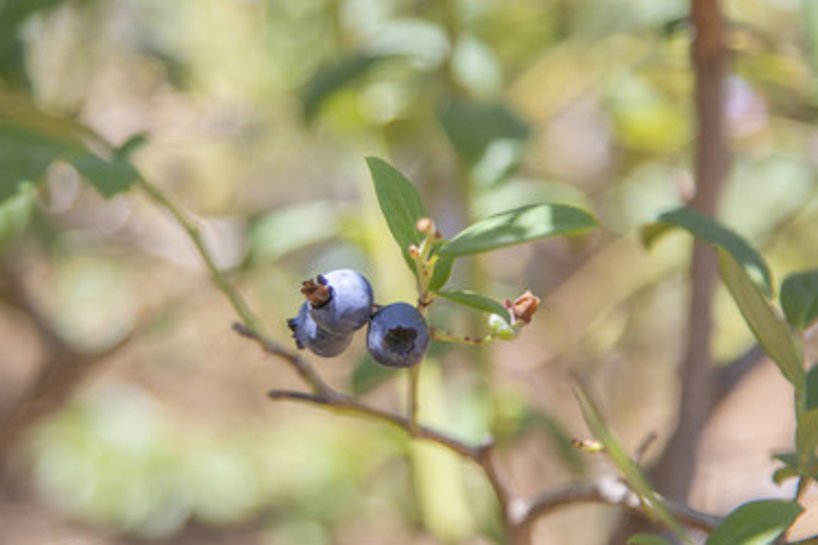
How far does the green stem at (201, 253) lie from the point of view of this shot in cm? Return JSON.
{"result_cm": 39.8}
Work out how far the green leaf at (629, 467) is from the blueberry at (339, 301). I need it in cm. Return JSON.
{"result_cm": 6.5}
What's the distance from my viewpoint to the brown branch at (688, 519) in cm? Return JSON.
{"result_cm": 35.6}
